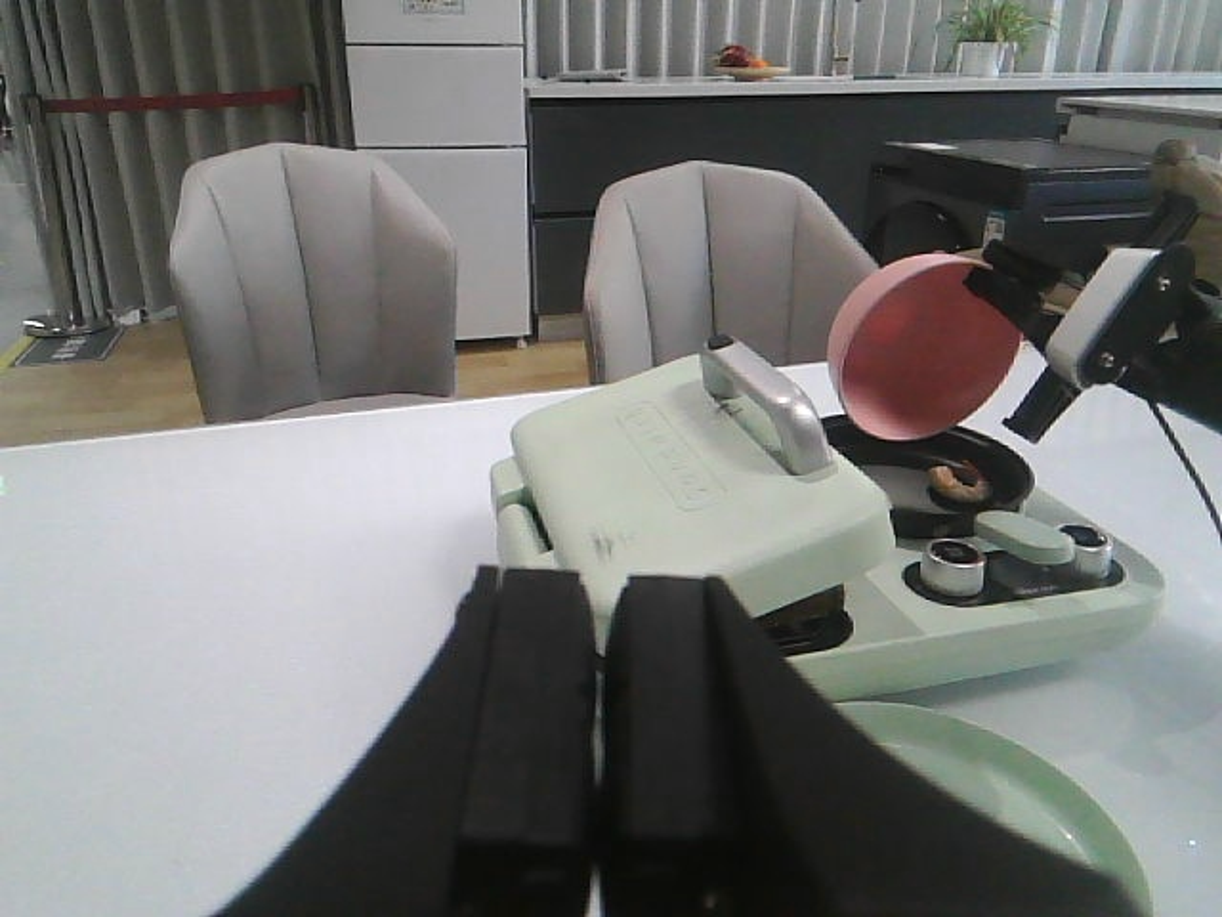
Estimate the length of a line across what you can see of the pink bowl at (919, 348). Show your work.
Physical span ~ 11.9 cm
Edge pixels: (873, 273), (960, 419)
Span in pixels = sqrt((960 - 873)**2 + (419 - 273)**2) = 170 px
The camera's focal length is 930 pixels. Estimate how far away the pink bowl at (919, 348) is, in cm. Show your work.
Distance = focal length * physical span / span in pixels = 930 * 11.9 / 170 = 65.1 cm
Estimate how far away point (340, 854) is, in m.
0.07
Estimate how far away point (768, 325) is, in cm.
152.4
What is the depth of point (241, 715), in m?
0.52
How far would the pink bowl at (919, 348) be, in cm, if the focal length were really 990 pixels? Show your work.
Distance = focal length * physical span / span in pixels = 990 * 11.9 / 170 = 69.3 cm
